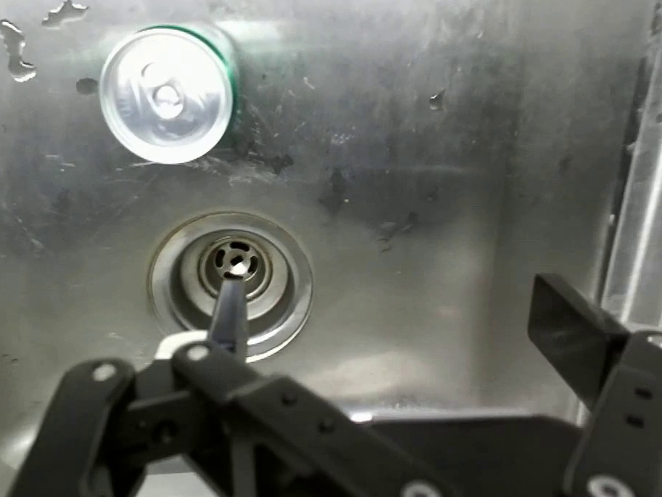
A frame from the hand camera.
[request] Relative to the camera, is the can @ 167,96 nearer than the drain @ 234,265? Yes or no?
[reply] yes
[request] Is the spot at 20,438 or the spot at 424,475 the nearer one?
[reply] the spot at 424,475
[request] Give the depth of the spot at 127,180 relative to the camera.
[reply] approx. 33 cm
